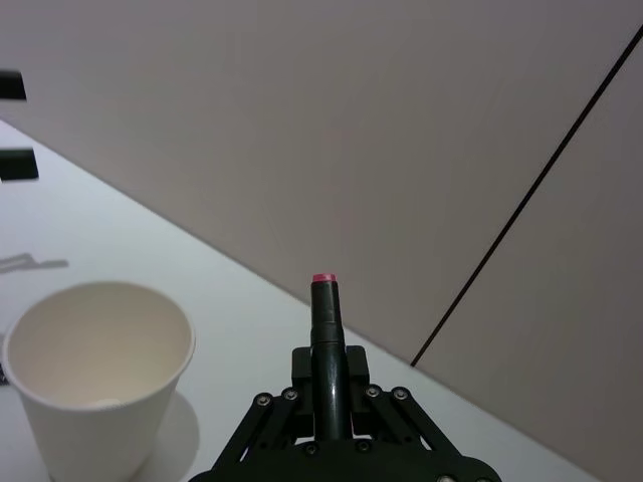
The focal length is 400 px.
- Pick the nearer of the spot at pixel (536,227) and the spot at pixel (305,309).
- It's the spot at pixel (536,227).
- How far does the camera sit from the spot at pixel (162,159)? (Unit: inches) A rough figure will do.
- About 18 in from the camera.
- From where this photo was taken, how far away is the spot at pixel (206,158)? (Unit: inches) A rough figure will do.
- 17 in.
